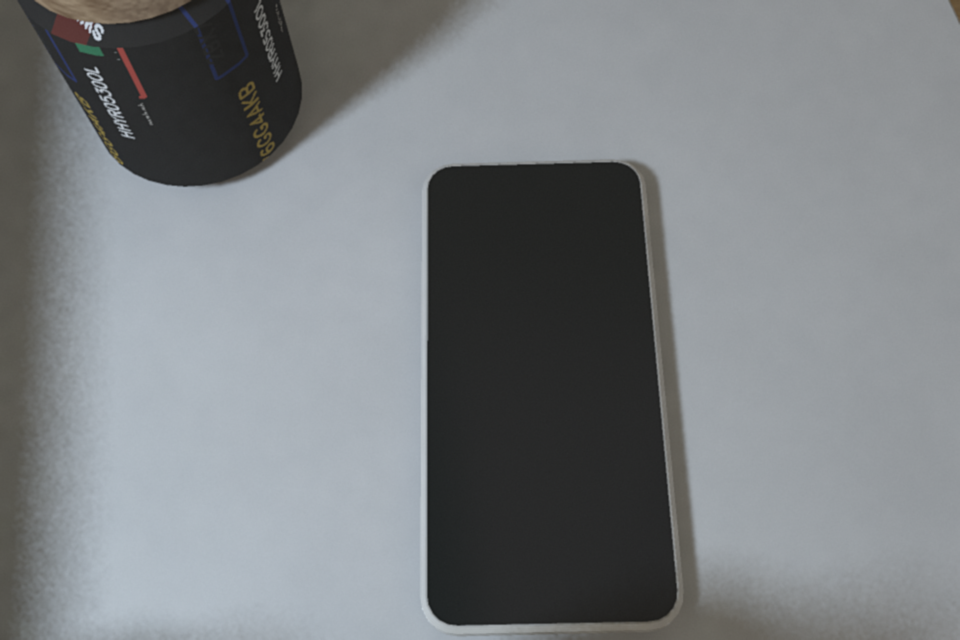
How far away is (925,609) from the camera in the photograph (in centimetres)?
32.2

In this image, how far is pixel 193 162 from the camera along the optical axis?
1.201 feet

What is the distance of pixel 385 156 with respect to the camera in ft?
1.28

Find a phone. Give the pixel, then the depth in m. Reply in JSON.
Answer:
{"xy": [543, 404], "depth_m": 0.342}

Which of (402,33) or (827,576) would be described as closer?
(827,576)

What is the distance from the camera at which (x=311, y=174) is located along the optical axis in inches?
15.26

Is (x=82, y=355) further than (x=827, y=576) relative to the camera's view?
Yes

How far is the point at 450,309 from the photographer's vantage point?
356 mm

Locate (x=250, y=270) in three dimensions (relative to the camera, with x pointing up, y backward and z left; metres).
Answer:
(0.017, -0.372, 0.078)

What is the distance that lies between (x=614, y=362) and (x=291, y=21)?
0.18 metres

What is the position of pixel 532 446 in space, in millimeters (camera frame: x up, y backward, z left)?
(-39, -336, -16)

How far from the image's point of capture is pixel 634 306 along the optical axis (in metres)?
0.35

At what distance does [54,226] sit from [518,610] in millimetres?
208

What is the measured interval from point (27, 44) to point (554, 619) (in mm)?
289

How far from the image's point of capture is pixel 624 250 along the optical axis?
36.3cm

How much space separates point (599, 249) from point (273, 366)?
114 millimetres

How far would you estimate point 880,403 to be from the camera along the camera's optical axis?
0.35 m

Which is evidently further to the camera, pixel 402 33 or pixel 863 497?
pixel 402 33
